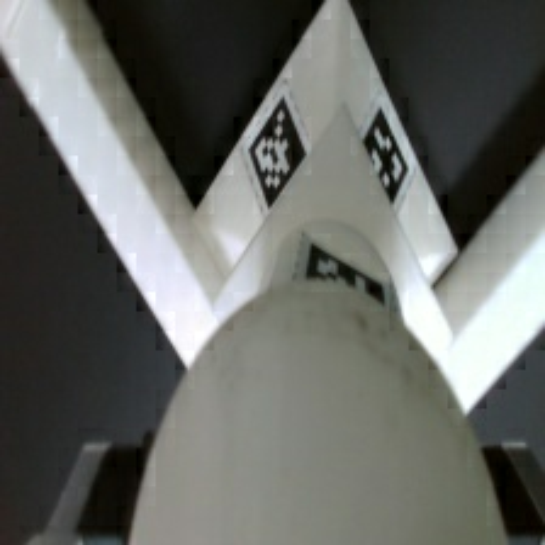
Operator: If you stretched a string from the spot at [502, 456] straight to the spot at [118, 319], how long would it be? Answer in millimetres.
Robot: ~175 mm
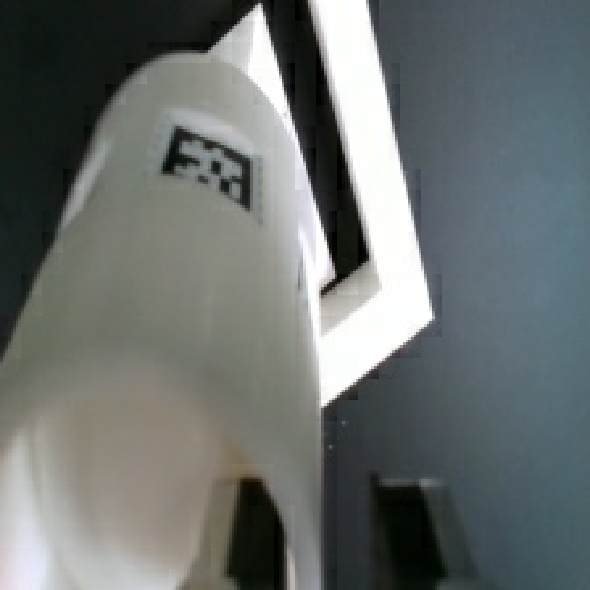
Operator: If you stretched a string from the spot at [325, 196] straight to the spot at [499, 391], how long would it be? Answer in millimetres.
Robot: ~125 mm
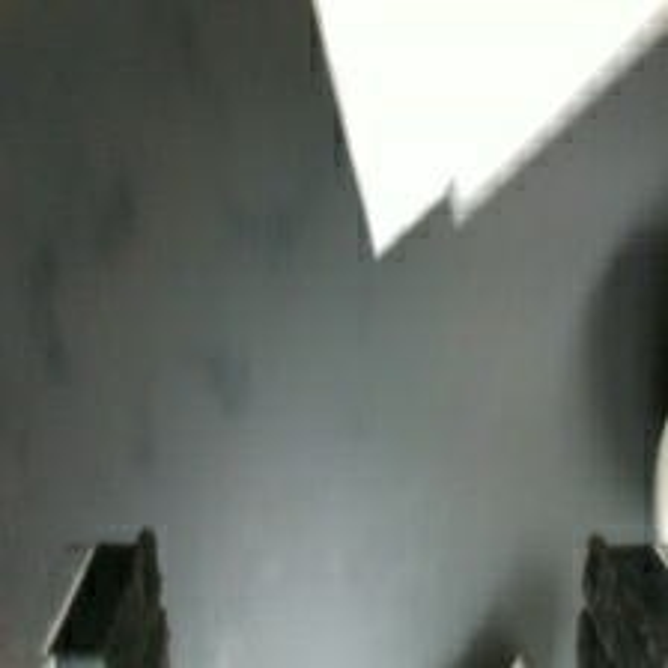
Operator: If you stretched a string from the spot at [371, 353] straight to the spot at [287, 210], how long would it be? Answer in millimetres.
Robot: ~39 mm
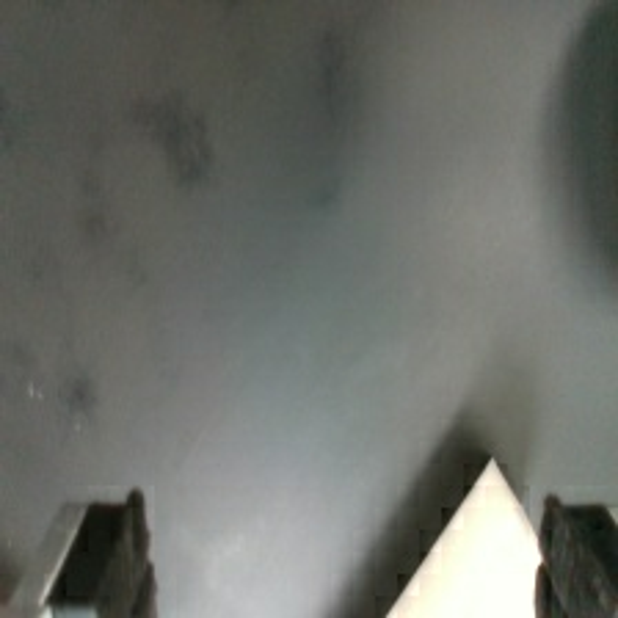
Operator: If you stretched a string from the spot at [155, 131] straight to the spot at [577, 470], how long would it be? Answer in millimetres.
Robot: ~167 mm
